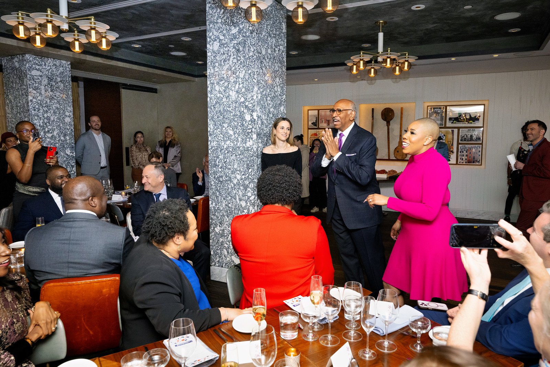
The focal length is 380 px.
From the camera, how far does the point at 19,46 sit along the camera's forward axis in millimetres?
6090

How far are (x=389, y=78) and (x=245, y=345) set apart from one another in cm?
834

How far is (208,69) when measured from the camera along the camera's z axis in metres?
4.34

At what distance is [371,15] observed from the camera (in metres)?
5.49

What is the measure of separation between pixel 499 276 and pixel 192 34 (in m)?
6.12

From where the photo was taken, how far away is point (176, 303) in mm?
1696

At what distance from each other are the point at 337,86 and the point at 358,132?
21.3 ft

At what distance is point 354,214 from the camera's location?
3.29m

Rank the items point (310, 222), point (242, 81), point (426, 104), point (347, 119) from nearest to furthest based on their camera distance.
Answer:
1. point (310, 222)
2. point (347, 119)
3. point (242, 81)
4. point (426, 104)

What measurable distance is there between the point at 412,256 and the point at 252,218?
1.34 m

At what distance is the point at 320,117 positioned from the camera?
9875 mm

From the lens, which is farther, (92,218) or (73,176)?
(73,176)

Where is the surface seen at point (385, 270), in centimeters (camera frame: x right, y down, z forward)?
(88, 70, 300)

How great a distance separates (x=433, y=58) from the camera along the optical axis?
6875 millimetres

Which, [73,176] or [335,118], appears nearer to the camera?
[335,118]

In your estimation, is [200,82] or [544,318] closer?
[544,318]

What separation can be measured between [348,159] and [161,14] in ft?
13.5

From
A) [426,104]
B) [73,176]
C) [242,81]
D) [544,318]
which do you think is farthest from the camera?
[426,104]

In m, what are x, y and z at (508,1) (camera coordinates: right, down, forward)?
(3.05, -2.38, 4.90)

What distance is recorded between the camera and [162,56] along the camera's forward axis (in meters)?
8.96

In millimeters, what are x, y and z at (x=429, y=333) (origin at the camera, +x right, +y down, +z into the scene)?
(650, 629, 1576)

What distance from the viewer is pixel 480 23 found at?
5902 millimetres

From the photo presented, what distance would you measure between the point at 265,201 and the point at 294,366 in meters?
1.12
